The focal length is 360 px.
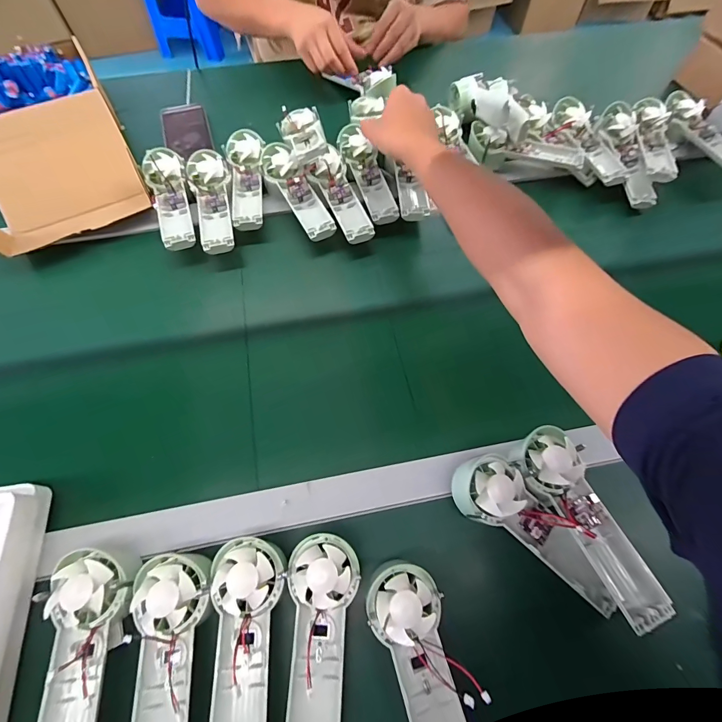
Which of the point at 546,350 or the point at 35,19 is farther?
the point at 35,19

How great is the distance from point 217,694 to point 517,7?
9.238 ft

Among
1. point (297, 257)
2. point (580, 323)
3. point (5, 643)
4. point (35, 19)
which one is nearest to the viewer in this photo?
point (580, 323)

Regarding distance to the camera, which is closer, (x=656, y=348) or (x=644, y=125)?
(x=656, y=348)

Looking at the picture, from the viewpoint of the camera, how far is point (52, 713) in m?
0.283

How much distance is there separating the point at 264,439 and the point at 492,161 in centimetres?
55.0

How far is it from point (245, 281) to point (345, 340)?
16.8 cm

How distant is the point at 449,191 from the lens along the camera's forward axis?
35.9cm

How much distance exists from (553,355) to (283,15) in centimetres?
75.4

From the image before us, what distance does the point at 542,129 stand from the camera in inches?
23.03

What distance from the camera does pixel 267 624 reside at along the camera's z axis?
308 mm

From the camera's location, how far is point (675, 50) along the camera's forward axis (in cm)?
129.5

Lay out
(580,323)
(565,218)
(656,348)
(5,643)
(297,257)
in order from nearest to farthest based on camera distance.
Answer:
1. (656,348)
2. (580,323)
3. (5,643)
4. (297,257)
5. (565,218)

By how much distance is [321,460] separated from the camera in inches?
21.23

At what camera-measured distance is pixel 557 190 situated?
0.611 metres

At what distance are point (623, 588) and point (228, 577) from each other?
34.4 centimetres

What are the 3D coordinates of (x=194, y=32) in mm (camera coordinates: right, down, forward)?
(-819, -1618, 1777)

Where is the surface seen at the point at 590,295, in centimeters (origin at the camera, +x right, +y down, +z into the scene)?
(17.2, -4.9, 27.0)

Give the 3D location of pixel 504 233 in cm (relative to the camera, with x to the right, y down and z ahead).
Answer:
(12.4, -11.0, 31.1)

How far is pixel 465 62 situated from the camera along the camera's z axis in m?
1.817

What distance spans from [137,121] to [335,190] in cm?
47.4

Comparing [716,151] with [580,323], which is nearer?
[580,323]

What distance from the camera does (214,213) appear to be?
51.7cm
